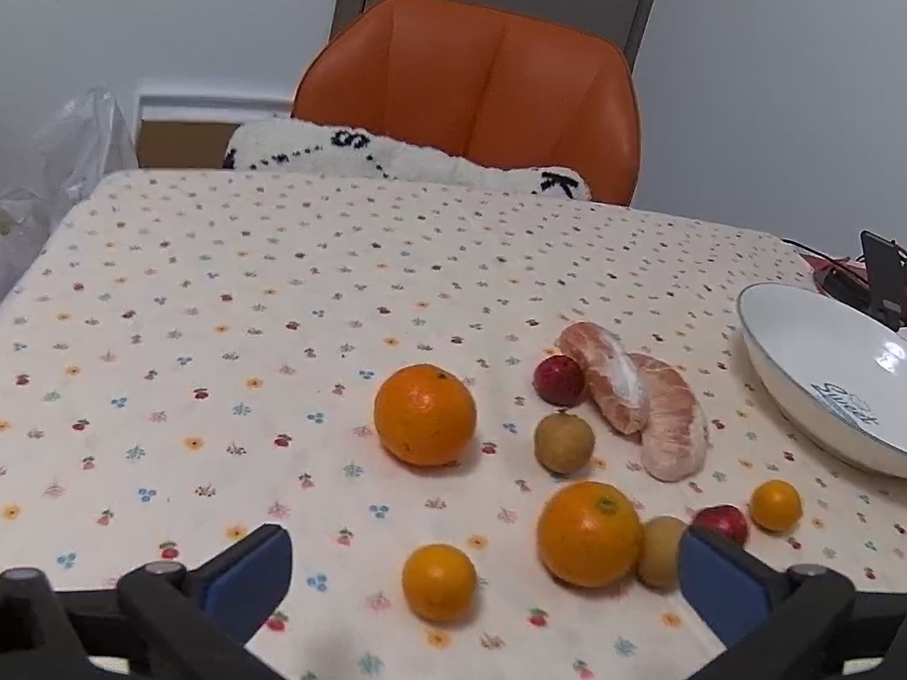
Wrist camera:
Question: From the camera's view, does the small round orange citrus fruit at column 423, row 407 sit to the right or to the left of the white plate at column 840, row 373?
Answer: Left.

Question: Given a maximum jaw aperture of 6 centimetres, is the small round orange citrus fruit at column 423, row 407 too wide to be grasped between the jaws?
Answer: No.

Question: Compared with the white plate at column 840, row 373, is the small round orange citrus fruit at column 423, row 407 farther from the camera or closer to it?
Answer: Closer.

